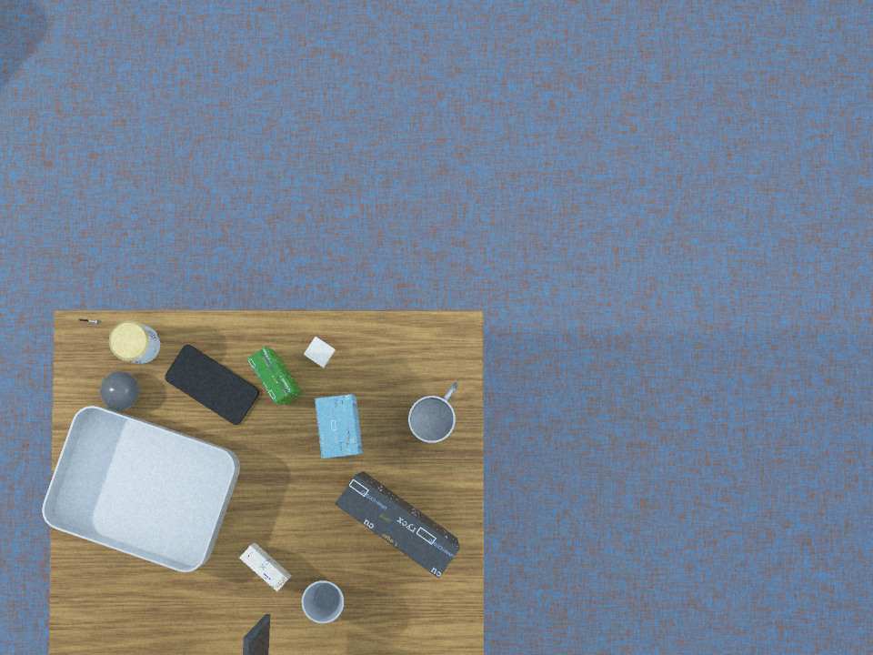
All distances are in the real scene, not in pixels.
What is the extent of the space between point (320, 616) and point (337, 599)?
0.207ft

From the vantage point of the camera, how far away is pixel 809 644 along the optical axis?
137.47 inches

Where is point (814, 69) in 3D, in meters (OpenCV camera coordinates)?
(0.814, -0.555, 3.574)

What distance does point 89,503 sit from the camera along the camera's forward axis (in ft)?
9.252

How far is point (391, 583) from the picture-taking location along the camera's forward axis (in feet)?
9.237

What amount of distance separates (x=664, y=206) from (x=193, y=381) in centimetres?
120.9

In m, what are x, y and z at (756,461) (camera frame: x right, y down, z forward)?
(0.678, 0.284, 3.517)

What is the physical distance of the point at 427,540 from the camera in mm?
2546

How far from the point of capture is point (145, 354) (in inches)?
107.92

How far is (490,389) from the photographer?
138.81 inches

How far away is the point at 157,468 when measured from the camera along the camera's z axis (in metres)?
2.824

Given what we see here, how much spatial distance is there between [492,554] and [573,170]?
836 mm

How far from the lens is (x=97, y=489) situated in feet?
9.257

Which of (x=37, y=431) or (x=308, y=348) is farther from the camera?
(x=37, y=431)

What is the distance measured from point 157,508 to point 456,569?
1.697ft

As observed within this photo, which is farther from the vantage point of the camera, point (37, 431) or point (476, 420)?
point (37, 431)

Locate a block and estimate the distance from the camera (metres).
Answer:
(319, 352), 2.818 metres

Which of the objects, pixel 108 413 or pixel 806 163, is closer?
pixel 108 413
